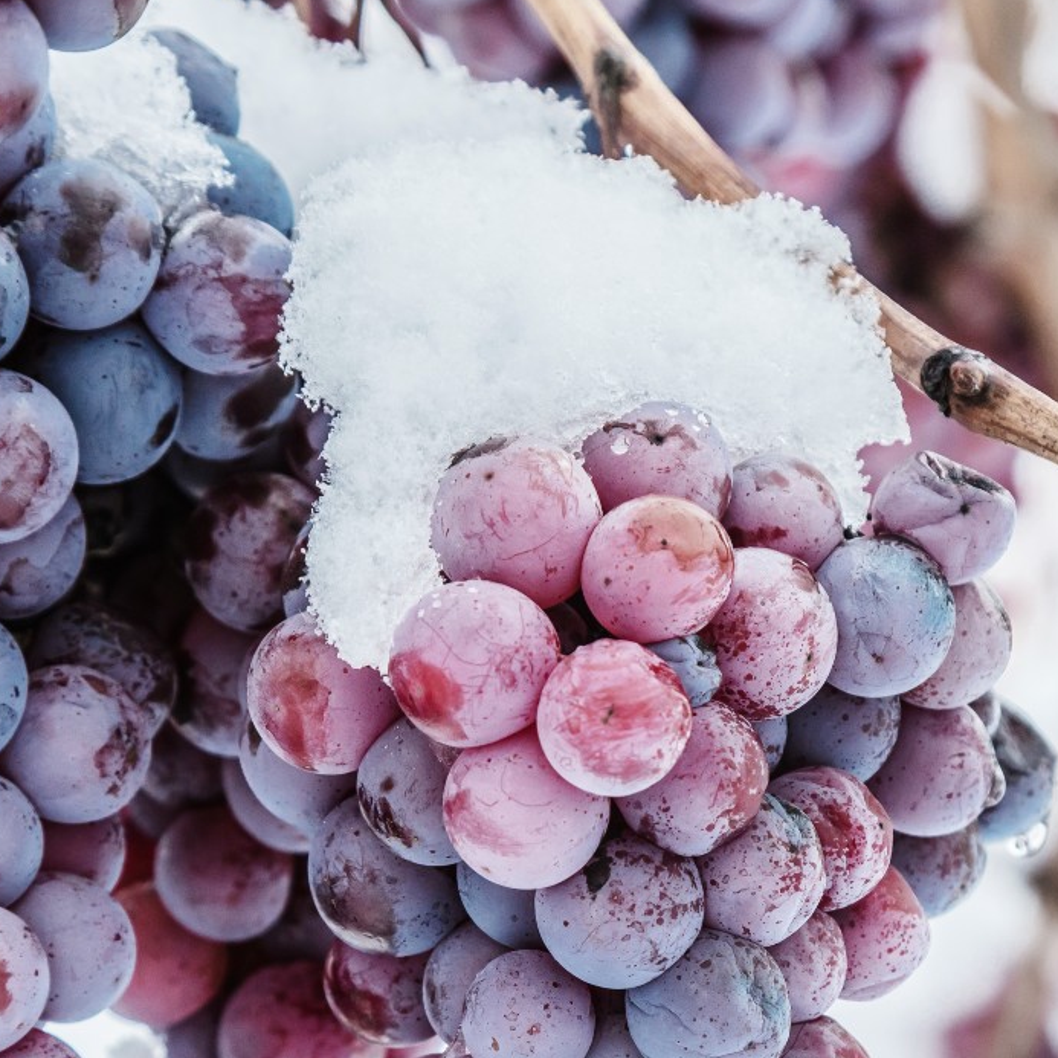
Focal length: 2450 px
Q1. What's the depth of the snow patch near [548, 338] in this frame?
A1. 22.6 cm

